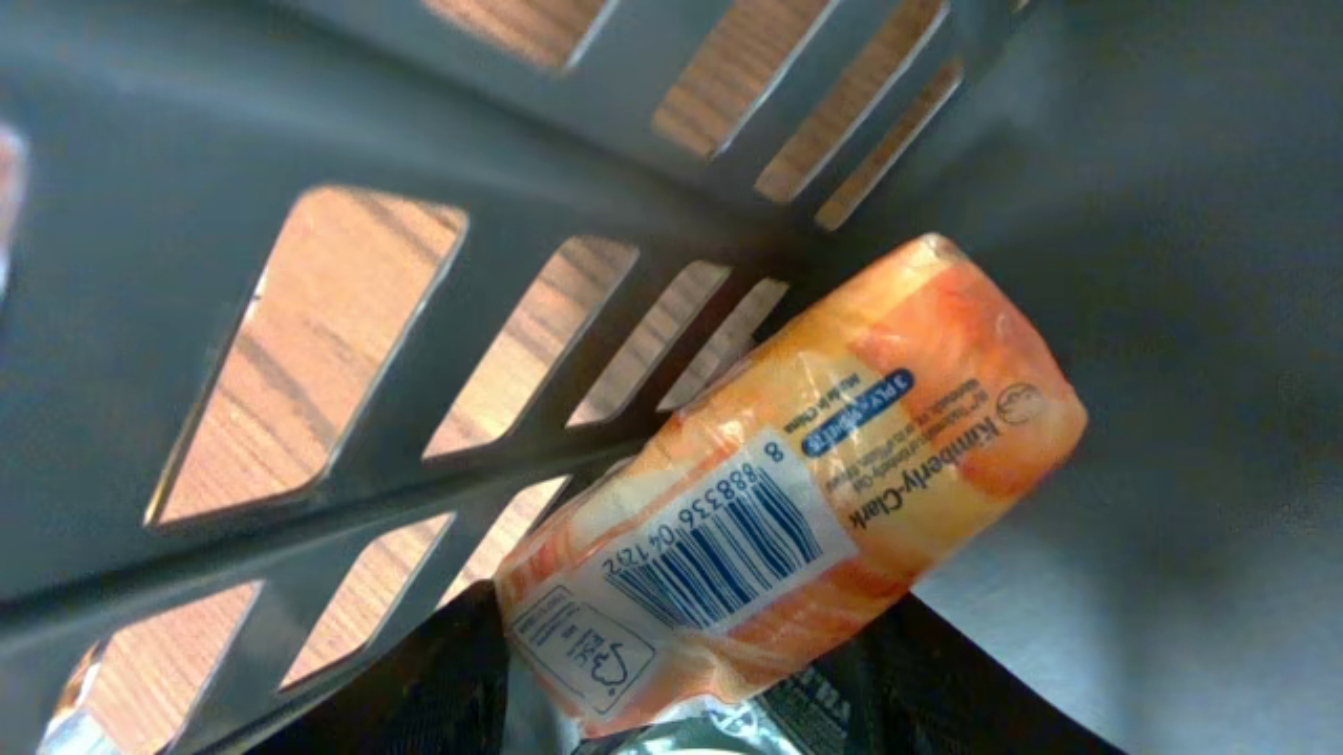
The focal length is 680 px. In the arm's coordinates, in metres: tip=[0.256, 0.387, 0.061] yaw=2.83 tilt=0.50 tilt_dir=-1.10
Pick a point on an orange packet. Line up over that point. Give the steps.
Orange packet: pixel (892, 420)
Going straight down, the gripper lands at: (670, 619)
Gap right in the image ≈ 0.030 m
Gap up in the image ≈ 0.032 m
Image right, in the arm's axes = (cos(yaw), sin(yaw)) = (cos(2.83), sin(2.83)) = (-0.952, 0.307)
Image up, in the arm's axes = (-sin(yaw), cos(yaw)) = (-0.307, -0.952)
Move = gap right × image right + gap up × image up = 0.030 × (-0.952, 0.307) + 0.032 × (-0.307, -0.952) = (-0.038, -0.021) m
Target = tip + move = (0.256, 0.387) + (-0.038, -0.021) = (0.218, 0.366) m
Distance to move = √((-0.038)² + (-0.021)²) = 0.043 m
Lined up before moving (within 0.02 m)? 0.043 ≥ 0.02, so no
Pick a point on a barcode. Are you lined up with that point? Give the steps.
Barcode: pixel (743, 573)
Going straight down, the gripper lands at: (670, 619)
Gap right in the image ≈ 0.015 m
Gap up in the image ≈ 0.014 m
Image right, in the arm's axes = (cos(yaw), sin(yaw)) = (cos(2.83), sin(2.83)) = (-0.952, 0.307)
Image up, in the arm's axes = (-sin(yaw), cos(yaw)) = (-0.307, -0.952)
Move = gap right × image right + gap up × image up = 0.015 × (-0.952, 0.307) + 0.014 × (-0.307, -0.952) = (-0.019, -0.009) m
Target = tip + move = (0.256, 0.387) + (-0.019, -0.009) = (0.237, 0.378) m
Distance to move = √((-0.019)² + (-0.009)²) = 0.021 m
Lined up (within 0.02 m)? 0.021 ≥ 0.02, so no
